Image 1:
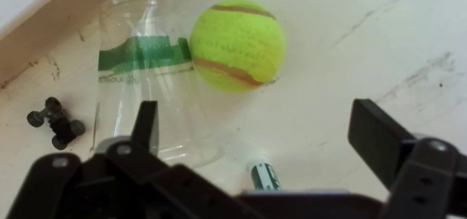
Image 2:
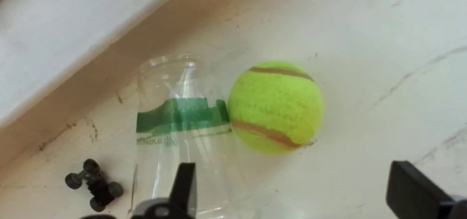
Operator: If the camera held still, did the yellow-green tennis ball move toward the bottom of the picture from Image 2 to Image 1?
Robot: No.
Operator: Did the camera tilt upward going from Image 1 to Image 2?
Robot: Yes.
